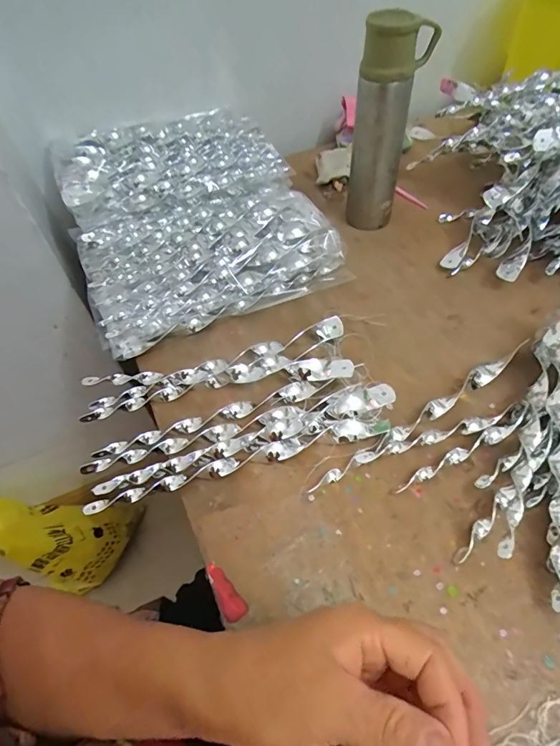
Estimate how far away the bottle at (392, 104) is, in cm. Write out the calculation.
Opposite edges: (409, 11), (350, 225)
Physical span ≈ 29.3 cm
Apparent span = √((409 − 350)² + (225 − 11)²) = 222 px
Focal length ≈ 420 px
Distance = focal length × physical span / apparent span = 420 × 29.3 / 222 = 55.4 cm
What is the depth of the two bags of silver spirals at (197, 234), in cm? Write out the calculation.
Opposite edges: (90, 309), (329, 221)
Physical span ≈ 34.5 cm
Apparent span = √((329 − 90)² + (309 − 221)²) = 255 px
Distance = focal length × physical span / apparent span = 420 × 34.5 / 255 = 56.8 cm
